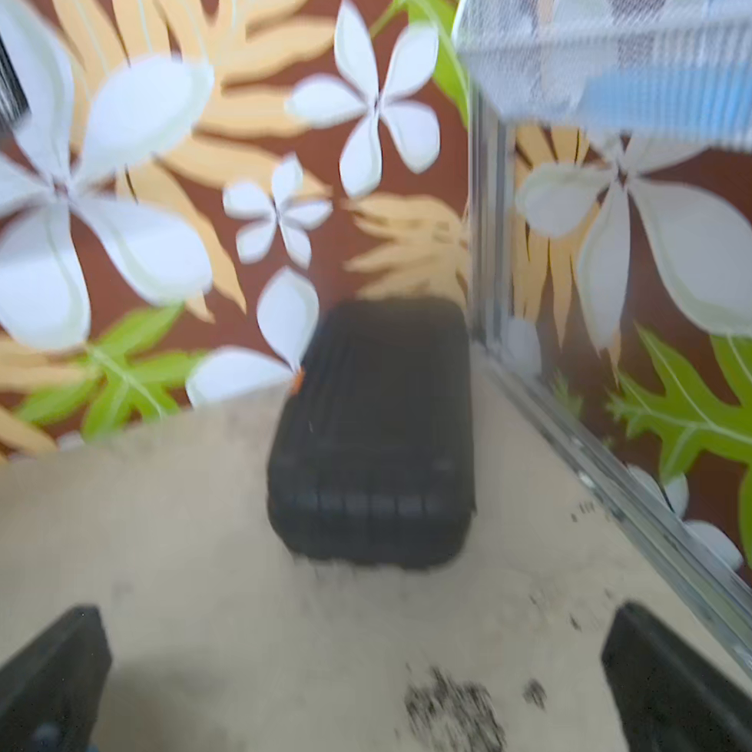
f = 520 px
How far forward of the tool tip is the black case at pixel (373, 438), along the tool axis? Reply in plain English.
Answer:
Approximately 22.6 centimetres.
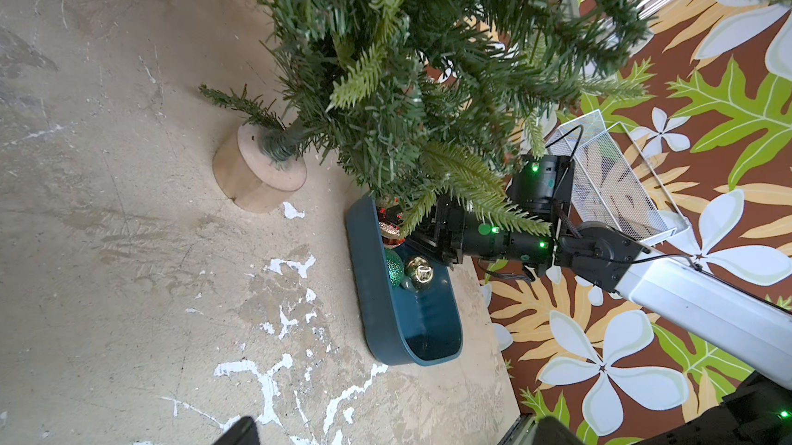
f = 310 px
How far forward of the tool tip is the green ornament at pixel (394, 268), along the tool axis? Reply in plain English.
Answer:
Approximately 29.1 centimetres.
